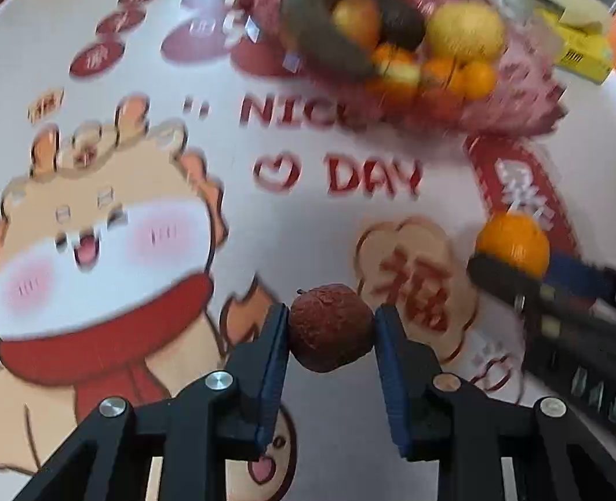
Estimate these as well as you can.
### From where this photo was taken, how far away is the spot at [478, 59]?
24.3 centimeters.

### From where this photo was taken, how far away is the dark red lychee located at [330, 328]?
10.7 centimeters.

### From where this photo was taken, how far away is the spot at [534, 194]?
25.1 centimeters.

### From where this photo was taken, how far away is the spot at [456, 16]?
23.0 centimeters.

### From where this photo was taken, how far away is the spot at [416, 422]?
7.0 centimeters.

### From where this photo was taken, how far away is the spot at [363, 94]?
16.9 centimeters.

